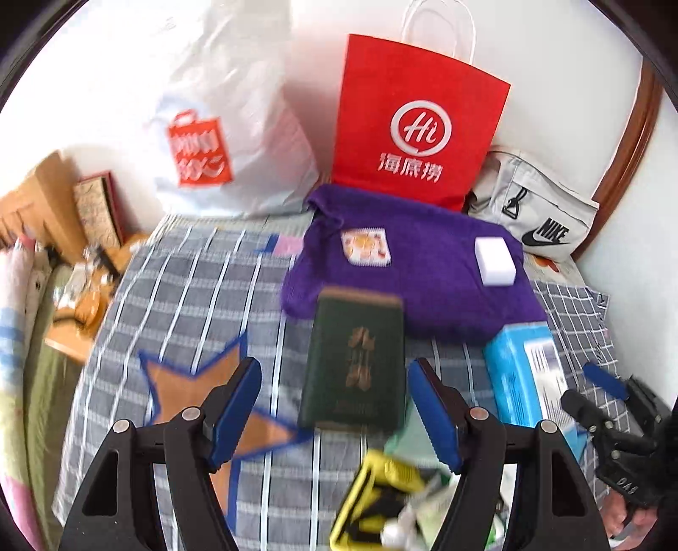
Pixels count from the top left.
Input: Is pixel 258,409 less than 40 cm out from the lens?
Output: Yep.
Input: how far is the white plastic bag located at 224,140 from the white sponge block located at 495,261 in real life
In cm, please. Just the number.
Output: 38.0
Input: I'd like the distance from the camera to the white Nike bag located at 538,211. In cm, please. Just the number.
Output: 34.3
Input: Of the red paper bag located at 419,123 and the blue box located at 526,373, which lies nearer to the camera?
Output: blue box
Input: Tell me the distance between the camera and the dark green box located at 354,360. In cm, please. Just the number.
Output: 19.4
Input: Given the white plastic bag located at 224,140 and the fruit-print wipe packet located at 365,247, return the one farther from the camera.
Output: fruit-print wipe packet
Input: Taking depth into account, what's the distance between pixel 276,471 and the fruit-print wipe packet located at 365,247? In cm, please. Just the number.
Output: 28.2
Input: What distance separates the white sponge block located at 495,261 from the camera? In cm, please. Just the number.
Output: 32.1
